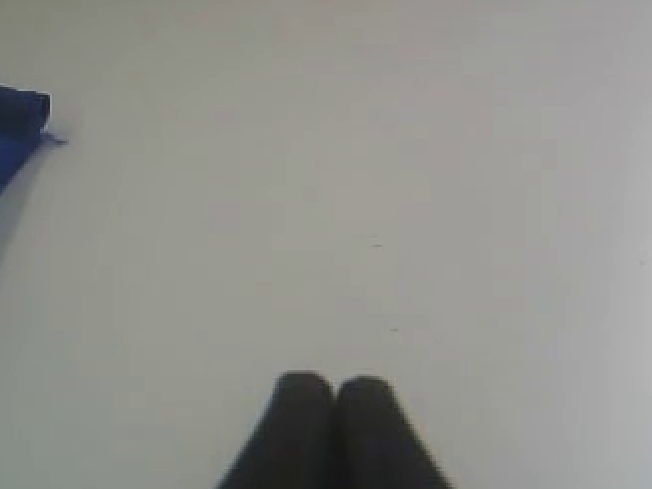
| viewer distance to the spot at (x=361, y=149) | 45.9 cm |
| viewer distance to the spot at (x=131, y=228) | 40.9 cm |
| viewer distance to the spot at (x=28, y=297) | 37.4 cm |
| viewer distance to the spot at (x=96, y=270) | 38.7 cm |
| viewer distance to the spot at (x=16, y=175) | 43.7 cm |
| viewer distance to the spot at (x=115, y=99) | 49.1 cm |
